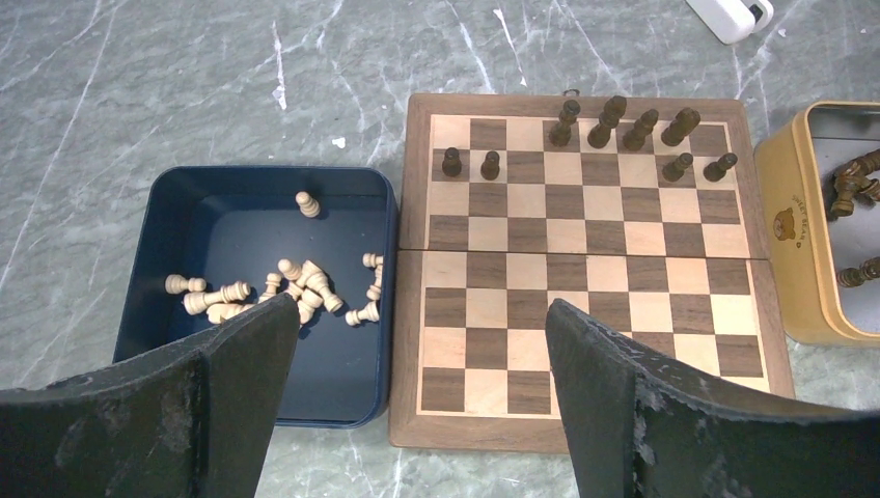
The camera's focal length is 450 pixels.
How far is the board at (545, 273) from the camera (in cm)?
34.4
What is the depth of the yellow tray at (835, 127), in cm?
35.1
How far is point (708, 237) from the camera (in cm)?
34.8
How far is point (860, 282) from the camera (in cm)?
34.8
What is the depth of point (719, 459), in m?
0.058
